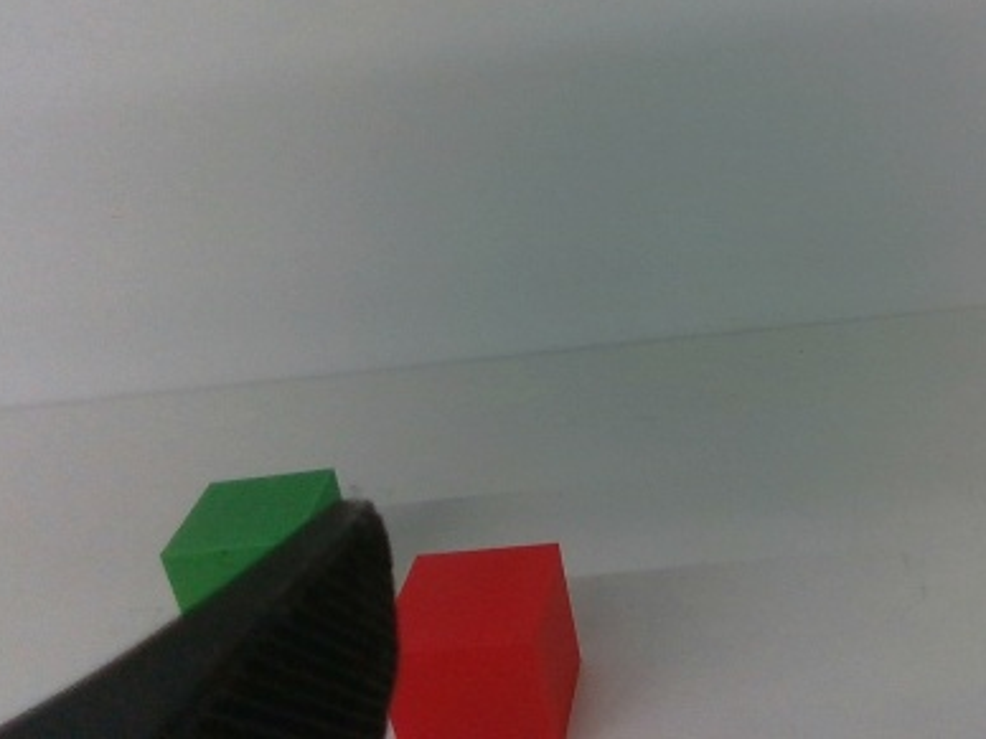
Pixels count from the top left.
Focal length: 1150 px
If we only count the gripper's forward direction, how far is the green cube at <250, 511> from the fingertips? 27.5 centimetres
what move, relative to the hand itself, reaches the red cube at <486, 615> Left: 6.4 centimetres; down: 14.2 centimetres; forward: 19.2 centimetres
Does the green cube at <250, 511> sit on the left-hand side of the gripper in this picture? Yes
